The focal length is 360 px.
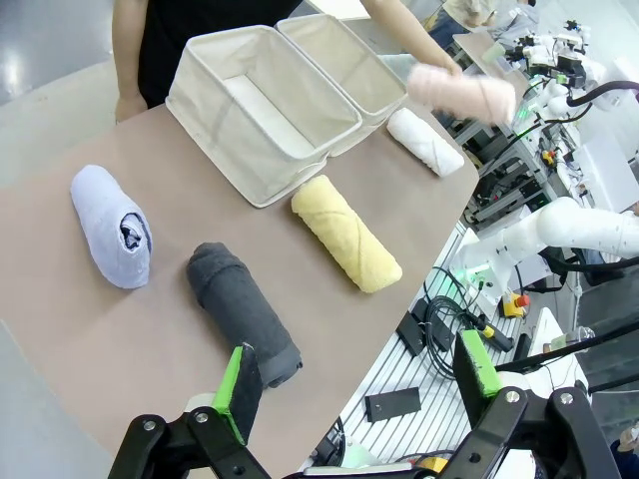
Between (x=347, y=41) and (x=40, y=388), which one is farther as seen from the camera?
(x=40, y=388)

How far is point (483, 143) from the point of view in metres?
2.700

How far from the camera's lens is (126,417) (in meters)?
0.373

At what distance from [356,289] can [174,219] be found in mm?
335

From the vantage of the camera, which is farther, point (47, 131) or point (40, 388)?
point (47, 131)

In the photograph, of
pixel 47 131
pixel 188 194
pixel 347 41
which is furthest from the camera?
pixel 47 131

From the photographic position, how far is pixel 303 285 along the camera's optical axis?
589 mm

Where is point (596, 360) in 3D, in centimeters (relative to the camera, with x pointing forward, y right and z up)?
(154.7, 158.6, -67.1)

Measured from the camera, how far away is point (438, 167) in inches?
35.15

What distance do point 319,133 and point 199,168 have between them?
0.254 metres

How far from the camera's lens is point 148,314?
17.44 inches

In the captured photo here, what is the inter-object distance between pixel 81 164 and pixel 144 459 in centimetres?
52.9

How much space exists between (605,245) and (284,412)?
0.829 m

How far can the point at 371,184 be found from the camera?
777 millimetres

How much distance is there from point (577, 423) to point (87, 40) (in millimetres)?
2311

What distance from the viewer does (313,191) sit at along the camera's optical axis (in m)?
0.585

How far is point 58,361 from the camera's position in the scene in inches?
13.90

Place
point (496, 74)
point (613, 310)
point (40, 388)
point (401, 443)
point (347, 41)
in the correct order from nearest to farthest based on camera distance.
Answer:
point (401, 443)
point (347, 41)
point (40, 388)
point (496, 74)
point (613, 310)

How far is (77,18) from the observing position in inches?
59.85

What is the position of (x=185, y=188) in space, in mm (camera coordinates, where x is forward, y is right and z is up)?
(544, -211, 87)

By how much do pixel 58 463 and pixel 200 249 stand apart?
101.8cm

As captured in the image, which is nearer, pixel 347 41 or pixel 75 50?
pixel 347 41

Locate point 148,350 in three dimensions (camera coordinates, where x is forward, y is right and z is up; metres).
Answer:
(0.424, -0.222, -0.141)
